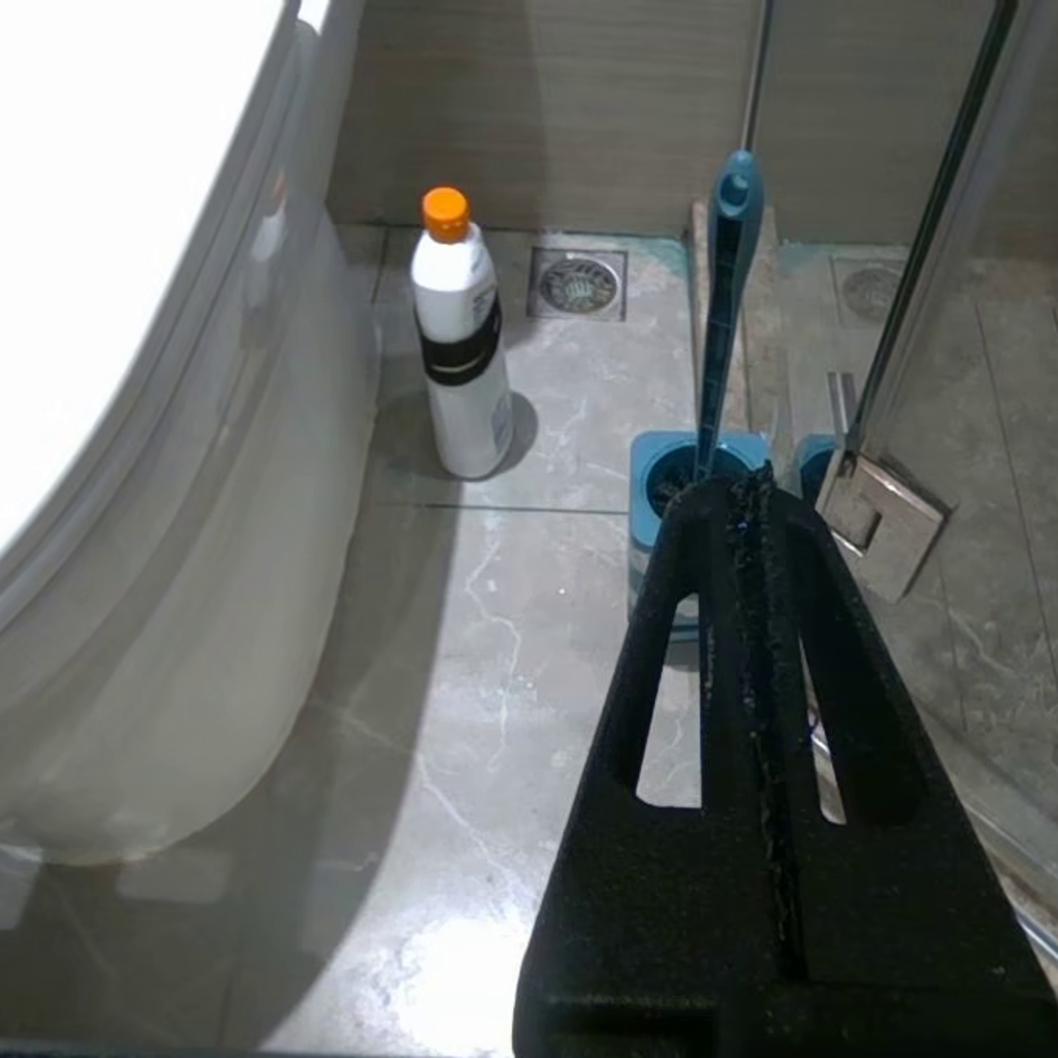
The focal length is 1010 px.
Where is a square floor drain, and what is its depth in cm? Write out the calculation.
Pixel: (578, 274)
Edge pixels: (530, 282), (625, 286)
Apparent span = sqrt((625 - 530)**2 + (286 - 282)**2) = 95 px
True span ~ 8.7 cm
Distance from the camera = focal length * true span / apparent span = 1010 * 8.7 / 95 = 92.5 cm
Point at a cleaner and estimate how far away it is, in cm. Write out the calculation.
Pixel: (459, 321)
Edge pixels: (420, 337), (502, 326)
Apparent span = sqrt((502 - 420)**2 + (337 - 326)**2) = 83 px
True span ~ 5.9 cm
Distance from the camera = focal length * true span / apparent span = 1010 * 5.9 / 83 = 71.8 cm
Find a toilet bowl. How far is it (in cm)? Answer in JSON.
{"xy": [3, 464], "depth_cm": 34.0}
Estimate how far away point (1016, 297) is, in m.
0.37
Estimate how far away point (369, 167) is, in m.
0.90
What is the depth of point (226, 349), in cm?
43.6
